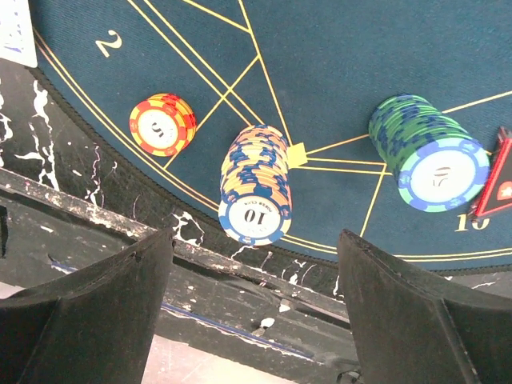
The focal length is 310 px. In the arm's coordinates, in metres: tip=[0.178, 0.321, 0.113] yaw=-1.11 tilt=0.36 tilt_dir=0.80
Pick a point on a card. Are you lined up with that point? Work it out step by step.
Card: at (17, 35)
Going straight down, the gripper lands at: (259, 211)
Offset right in the image ≈ -0.146 m
Offset up in the image ≈ 0.081 m
Image right, in the arm's axes = (cos(yaw), sin(yaw)) = (cos(-1.11), sin(-1.11)) = (0.445, -0.896)
Image up, in the arm's axes = (-sin(yaw), cos(yaw)) = (0.896, 0.445)
Move = offset right × image right + offset up × image up = -0.146 × (0.445, -0.896) + 0.081 × (0.896, 0.445) = (0.008, 0.167) m
Target = tip + move = (0.178, 0.321) + (0.008, 0.167) = (0.186, 0.488) m
Length of the move = √(0.008² + 0.167²) = 0.167 m
Lined up (within 0.02 m)? 0.167 ≥ 0.02, so no
